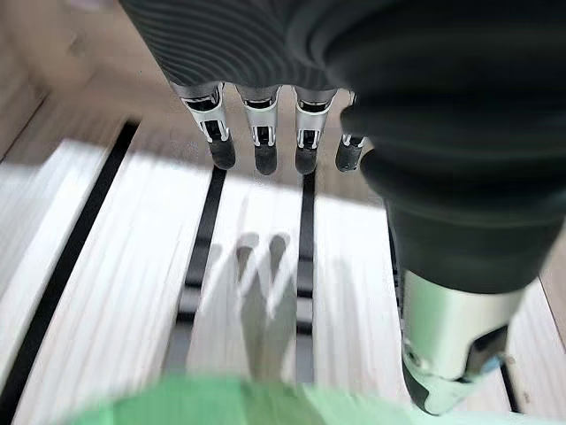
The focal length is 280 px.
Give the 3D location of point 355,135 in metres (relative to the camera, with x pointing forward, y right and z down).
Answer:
(0.067, 0.016, -0.023)

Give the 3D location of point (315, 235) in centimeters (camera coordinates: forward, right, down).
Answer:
(25.5, 2.4, 0.7)

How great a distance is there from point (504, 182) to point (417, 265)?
0.030m

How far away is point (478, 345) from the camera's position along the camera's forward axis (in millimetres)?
82

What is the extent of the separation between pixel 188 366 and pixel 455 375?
0.155 metres

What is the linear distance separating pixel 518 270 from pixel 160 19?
102mm

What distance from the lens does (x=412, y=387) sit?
108mm

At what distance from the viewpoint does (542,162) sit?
0.049 metres

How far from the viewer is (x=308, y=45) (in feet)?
0.196

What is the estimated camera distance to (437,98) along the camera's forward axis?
4.9 centimetres

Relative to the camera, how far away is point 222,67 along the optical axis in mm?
80

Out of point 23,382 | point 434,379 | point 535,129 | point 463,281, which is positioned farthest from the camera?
point 23,382

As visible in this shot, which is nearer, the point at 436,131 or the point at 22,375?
the point at 436,131

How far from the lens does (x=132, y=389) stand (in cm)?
16.8

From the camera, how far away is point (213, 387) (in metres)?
0.179

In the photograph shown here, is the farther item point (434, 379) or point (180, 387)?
point (180, 387)

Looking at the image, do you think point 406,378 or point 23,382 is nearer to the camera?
point 406,378

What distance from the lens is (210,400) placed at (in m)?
0.173

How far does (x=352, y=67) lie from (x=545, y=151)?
0.037m

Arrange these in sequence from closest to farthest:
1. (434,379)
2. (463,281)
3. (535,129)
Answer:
(535,129), (463,281), (434,379)

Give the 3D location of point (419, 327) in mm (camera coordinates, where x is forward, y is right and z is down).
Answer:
(88, 41, 31)

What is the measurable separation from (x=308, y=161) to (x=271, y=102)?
0.050m

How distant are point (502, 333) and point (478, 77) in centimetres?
7.2
